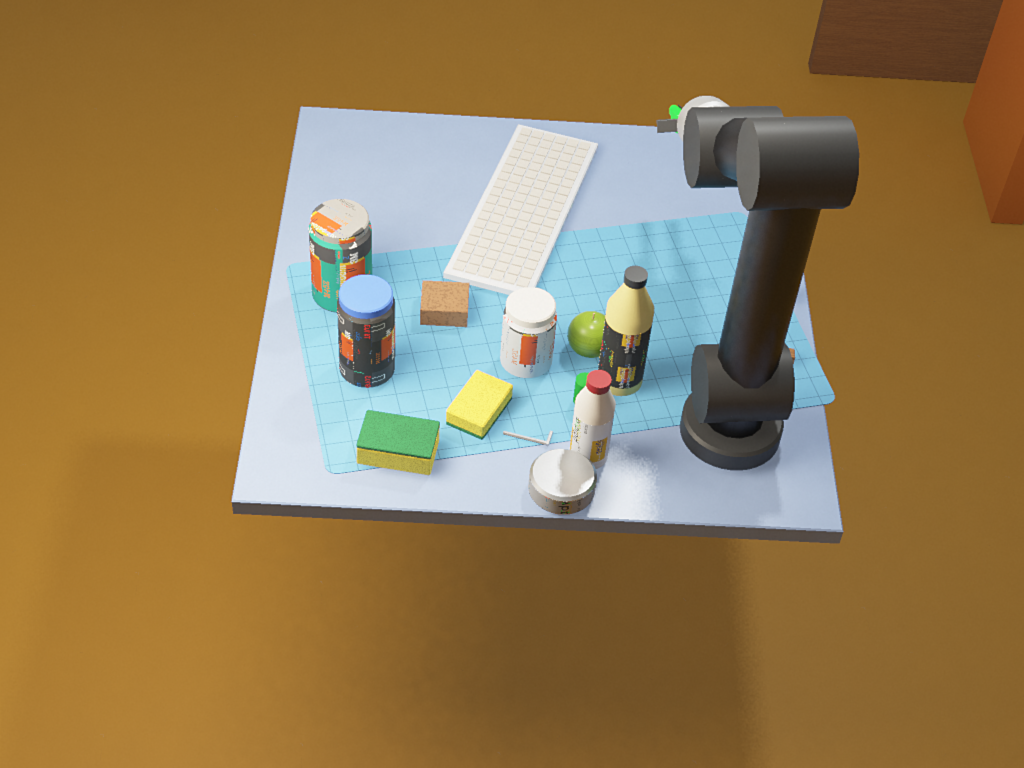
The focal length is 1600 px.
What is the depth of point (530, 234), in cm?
231.6
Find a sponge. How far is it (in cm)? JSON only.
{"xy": [479, 404], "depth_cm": 207.2}
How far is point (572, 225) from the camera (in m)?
2.363
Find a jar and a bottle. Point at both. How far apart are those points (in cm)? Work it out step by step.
Jar: at (366, 331), depth: about 203.3 cm
Bottle: at (627, 333), depth: about 204.6 cm
Difference across the image: about 33.3 cm
Depth difference = 204.6 - 203.3 = 1.3 cm
Distance = sqrt(difference across the image^2 + depth difference^2) = sqrt(33.3^2 + 1.3^2) = 33.3 cm
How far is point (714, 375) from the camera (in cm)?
197.4
